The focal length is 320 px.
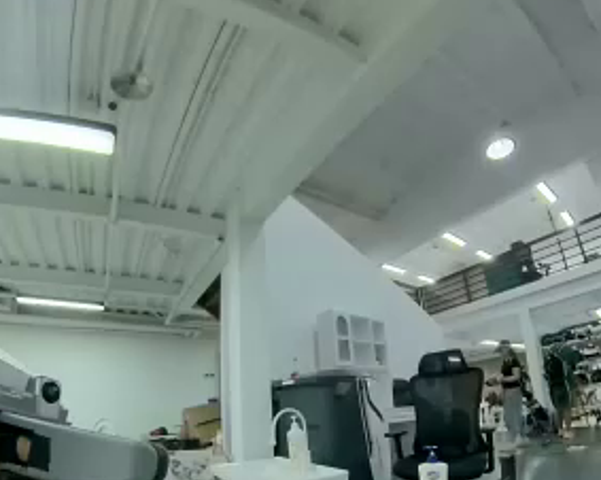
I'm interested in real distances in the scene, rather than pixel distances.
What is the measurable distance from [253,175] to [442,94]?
4.665m

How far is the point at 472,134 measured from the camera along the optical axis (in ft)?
20.892

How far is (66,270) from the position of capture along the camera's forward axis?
3.561m

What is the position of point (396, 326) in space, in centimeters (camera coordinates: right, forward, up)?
(141.6, 449.5, -120.1)

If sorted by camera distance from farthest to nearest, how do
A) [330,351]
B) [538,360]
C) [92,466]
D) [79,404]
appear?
[538,360] → [79,404] → [330,351] → [92,466]

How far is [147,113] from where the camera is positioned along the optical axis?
198.7 centimetres

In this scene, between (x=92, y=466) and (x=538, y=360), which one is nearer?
(x=92, y=466)

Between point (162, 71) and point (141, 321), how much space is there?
4.420 m

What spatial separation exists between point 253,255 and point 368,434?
1.615 m

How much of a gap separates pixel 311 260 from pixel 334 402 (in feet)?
8.143

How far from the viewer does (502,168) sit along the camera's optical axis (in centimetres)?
636.9

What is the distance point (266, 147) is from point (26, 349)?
15.750ft

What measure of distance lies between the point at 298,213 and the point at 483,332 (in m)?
4.862

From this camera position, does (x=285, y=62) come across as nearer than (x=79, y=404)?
Yes

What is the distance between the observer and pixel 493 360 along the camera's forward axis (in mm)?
6143

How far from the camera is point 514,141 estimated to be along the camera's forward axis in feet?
20.136

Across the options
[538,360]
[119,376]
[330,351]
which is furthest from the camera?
[538,360]

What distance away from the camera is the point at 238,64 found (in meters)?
1.826

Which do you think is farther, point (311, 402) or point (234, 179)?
point (234, 179)

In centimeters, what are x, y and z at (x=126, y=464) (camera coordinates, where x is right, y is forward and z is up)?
(-9.3, 12.6, -11.4)

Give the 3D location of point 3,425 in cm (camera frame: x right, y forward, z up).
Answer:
(-17.4, 11.8, -9.5)

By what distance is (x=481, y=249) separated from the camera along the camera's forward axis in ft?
23.045

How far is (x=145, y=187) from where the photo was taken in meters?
2.598
